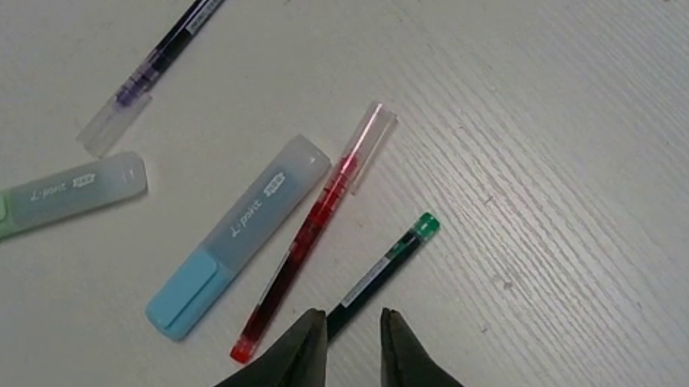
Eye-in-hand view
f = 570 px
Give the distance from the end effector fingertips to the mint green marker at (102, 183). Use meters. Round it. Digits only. 0.21
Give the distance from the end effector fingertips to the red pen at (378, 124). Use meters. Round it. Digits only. 0.16
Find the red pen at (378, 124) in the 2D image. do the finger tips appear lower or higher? lower
